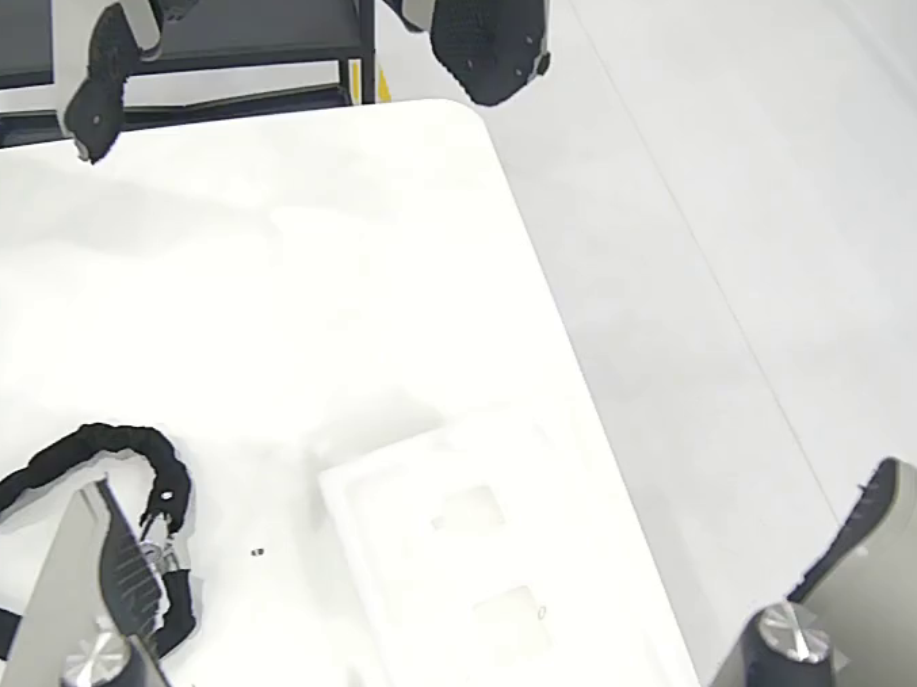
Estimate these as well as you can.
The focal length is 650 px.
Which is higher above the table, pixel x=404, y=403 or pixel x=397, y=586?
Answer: pixel x=397, y=586
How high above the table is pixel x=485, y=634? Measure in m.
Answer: 0.026 m
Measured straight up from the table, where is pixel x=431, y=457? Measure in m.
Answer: 0.032 m
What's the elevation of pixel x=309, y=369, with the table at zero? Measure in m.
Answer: 0.000 m
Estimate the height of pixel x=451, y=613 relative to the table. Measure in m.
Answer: 0.028 m
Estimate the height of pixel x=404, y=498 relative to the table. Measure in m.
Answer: 0.030 m
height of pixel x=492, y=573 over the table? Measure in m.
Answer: 0.026 m
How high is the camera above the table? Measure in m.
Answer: 0.511 m
